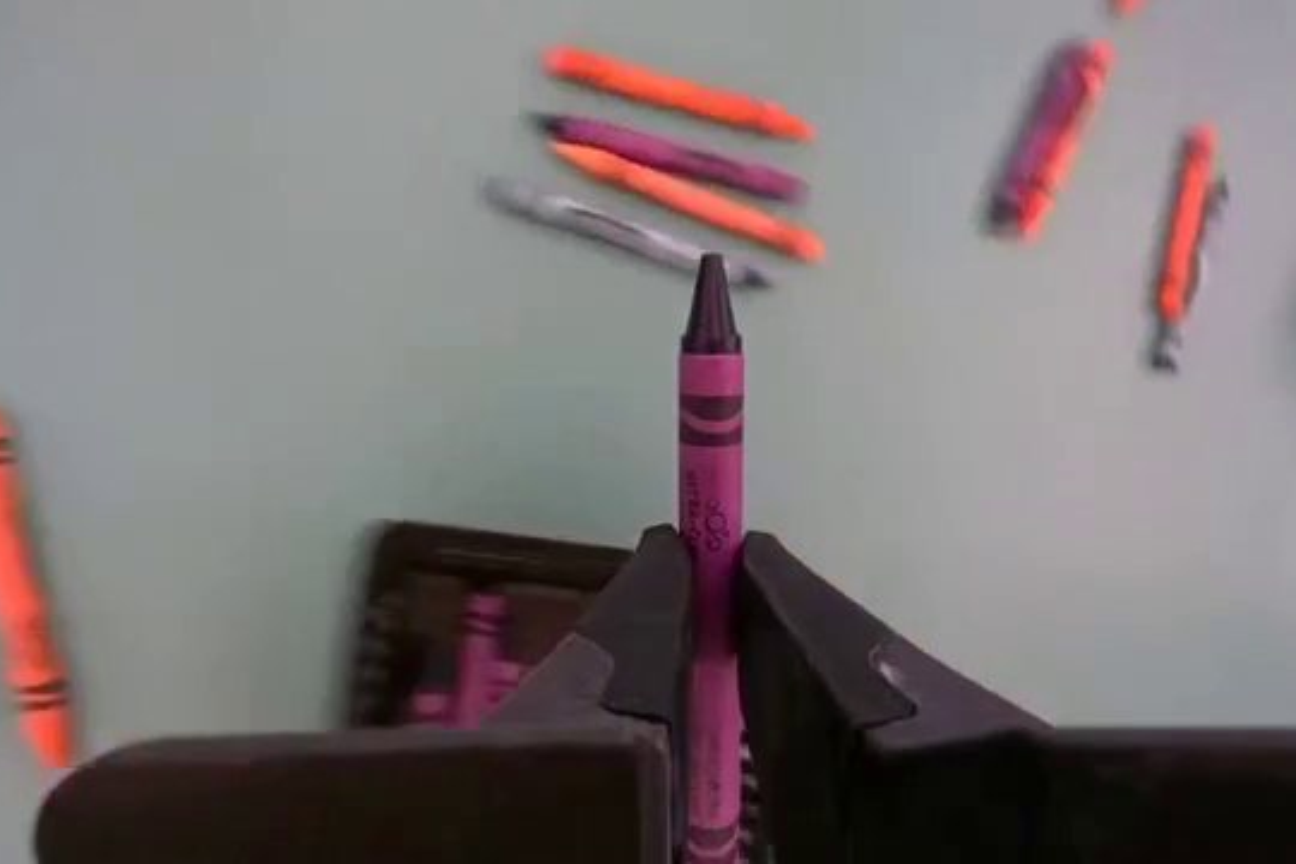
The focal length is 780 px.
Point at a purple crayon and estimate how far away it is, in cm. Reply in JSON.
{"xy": [625, 142], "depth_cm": 26.0}
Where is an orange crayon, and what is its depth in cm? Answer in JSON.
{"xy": [706, 205], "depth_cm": 26.5}
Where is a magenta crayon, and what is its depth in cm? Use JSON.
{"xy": [711, 428], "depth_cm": 10.3}
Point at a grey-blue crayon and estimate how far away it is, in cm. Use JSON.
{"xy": [550, 207], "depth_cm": 25.1}
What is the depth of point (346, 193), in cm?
23.4
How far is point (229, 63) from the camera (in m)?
0.225
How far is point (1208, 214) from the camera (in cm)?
35.8
